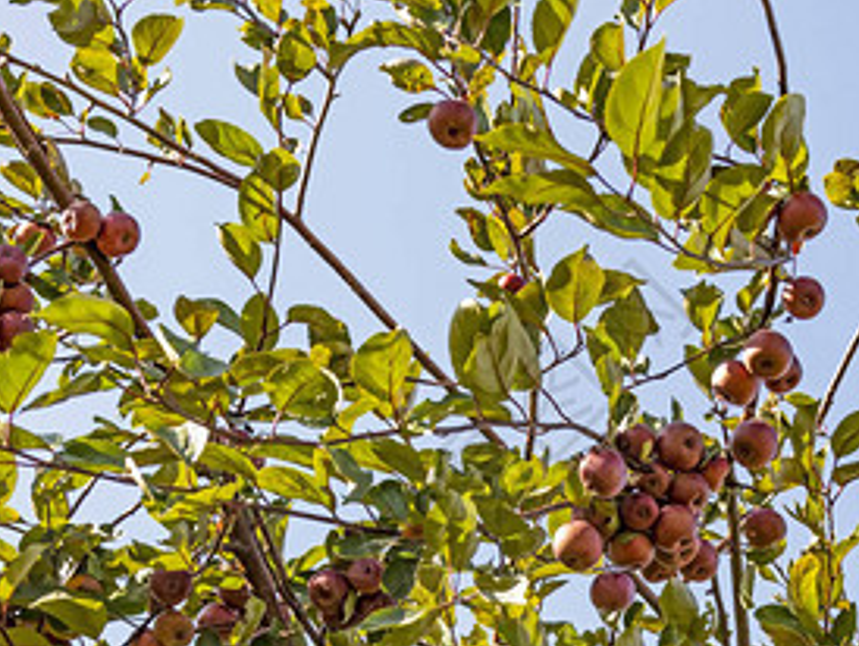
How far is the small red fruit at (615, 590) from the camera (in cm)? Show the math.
Edges: (589, 592), (635, 592)
True size ≈ 9.1 cm
Size in the image = 635 - 589 = 46 px
Focal length ≈ 1330 px
Distance from the camera = focal length * true size / size in the image = 1330 * 9.1 / 46 = 263.1 cm
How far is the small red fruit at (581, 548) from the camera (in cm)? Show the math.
Edges: (578, 519), (578, 571)
True size ≈ 9.1 cm
Size in the image = 571 - 519 = 52 px
Distance from the camera = focal length * true size / size in the image = 1330 * 9.1 / 52 = 232.8 cm
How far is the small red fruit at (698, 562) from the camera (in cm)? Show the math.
Edges: (700, 540), (700, 582)
True size ≈ 8.6 cm
Size in the image = 582 - 540 = 42 px
Distance from the camera = focal length * true size / size in the image = 1330 * 8.6 / 42 = 272.3 cm
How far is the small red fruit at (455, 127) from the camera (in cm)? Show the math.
Edges: (452, 99), (452, 150)
True size ≈ 11.3 cm
Size in the image = 150 - 99 = 51 px
Distance from the camera = focal length * true size / size in the image = 1330 * 11.3 / 51 = 294.7 cm
